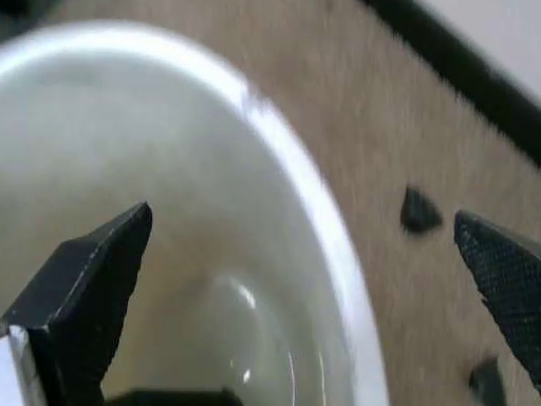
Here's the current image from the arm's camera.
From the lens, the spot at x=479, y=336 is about 35.0 cm away.
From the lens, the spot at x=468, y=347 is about 34.9 cm away.
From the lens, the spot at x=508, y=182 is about 39.0 cm away.
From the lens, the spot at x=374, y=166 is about 41.8 cm away.
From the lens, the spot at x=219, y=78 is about 15.2 cm away.
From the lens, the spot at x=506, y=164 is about 39.6 cm away.
